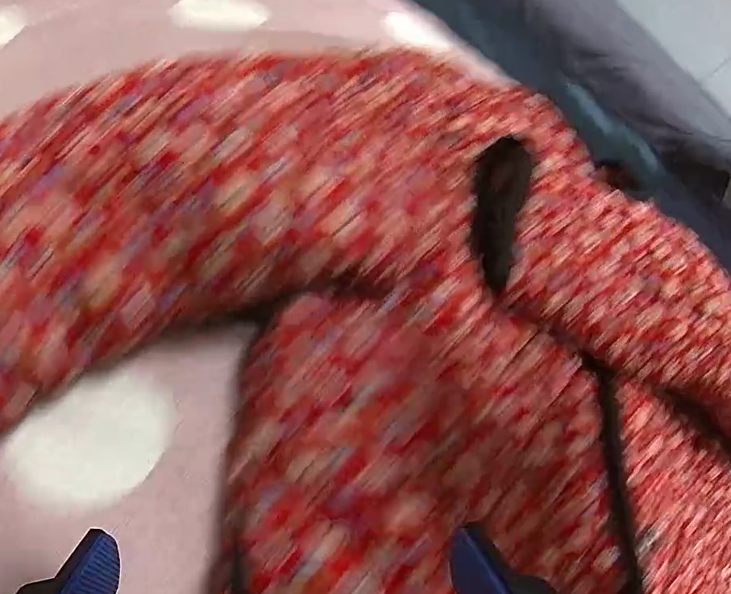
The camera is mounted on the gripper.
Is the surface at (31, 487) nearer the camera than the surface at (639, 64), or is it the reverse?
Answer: surface at (31, 487)
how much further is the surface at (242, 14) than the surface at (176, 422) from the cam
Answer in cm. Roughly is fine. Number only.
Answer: 18
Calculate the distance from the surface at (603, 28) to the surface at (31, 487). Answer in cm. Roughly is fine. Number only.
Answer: 133
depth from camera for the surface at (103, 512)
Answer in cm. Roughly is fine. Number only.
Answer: 18
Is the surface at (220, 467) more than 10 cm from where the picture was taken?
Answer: Yes.
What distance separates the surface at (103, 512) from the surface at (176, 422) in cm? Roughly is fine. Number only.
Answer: 5
